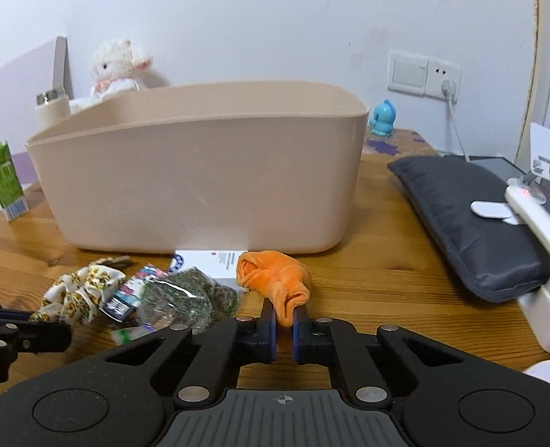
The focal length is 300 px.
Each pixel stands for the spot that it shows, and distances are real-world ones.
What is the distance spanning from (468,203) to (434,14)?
51.4 centimetres

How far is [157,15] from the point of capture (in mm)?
520

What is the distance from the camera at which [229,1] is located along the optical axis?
0.50 meters

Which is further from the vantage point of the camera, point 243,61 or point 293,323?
point 243,61

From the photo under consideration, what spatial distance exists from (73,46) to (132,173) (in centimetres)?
70.4

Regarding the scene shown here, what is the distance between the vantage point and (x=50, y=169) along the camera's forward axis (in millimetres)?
191

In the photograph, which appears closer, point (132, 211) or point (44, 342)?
point (44, 342)

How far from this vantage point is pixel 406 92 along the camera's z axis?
22.42 inches

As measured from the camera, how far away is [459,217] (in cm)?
22.3

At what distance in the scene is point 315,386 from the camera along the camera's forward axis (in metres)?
0.15

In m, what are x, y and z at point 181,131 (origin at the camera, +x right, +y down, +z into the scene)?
(-0.057, -0.057, 0.173)

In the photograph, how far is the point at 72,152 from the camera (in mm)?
180

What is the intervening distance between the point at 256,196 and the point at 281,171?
25 millimetres

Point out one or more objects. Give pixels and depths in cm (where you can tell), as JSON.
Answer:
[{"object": "blue figurine", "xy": [383, 117], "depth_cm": 53.1}, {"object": "dark padded pouch", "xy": [472, 228], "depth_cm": 20.6}, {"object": "charger", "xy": [548, 236]}, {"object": "orange cloth", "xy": [274, 277], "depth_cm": 14.1}]

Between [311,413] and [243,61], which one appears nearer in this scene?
[311,413]

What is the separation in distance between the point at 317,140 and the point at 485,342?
18.3 centimetres

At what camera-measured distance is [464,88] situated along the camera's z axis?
1.766 ft

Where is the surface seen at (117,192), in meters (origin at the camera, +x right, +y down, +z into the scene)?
(-0.116, -0.024, 0.201)
